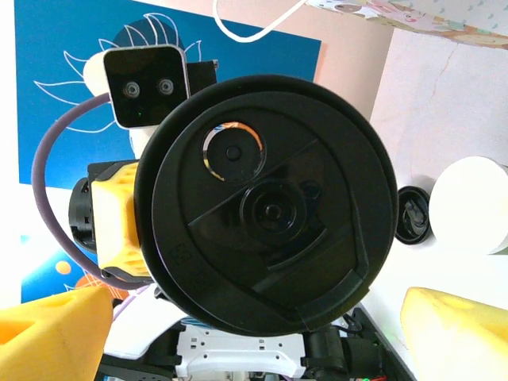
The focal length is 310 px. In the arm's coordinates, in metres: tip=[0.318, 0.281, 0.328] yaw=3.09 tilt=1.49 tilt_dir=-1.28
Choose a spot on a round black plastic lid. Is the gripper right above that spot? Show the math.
Round black plastic lid: pixel (266, 206)
Where the gripper would land: (258, 302)
Error right in the image ≈ 0.018 m
Error up in the image ≈ 0.023 m
Image right, in the arm's axes = (cos(yaw), sin(yaw)) = (cos(3.09), sin(3.09)) = (-0.999, 0.052)
Image up, in the arm's axes = (-sin(yaw), cos(yaw)) = (-0.052, -0.999)
Move = error right × image right + error up × image up = 0.018 × (-0.999, 0.052) + 0.023 × (-0.052, -0.999) = (-0.019, -0.022) m
Goal = tip + move = (0.318, 0.281) + (-0.019, -0.022) = (0.299, 0.259) m
Length of the move = √((-0.019)² + (-0.022)²) = 0.029 m
Lined up (within 0.02 m)? 0.029 ≥ 0.02, so no
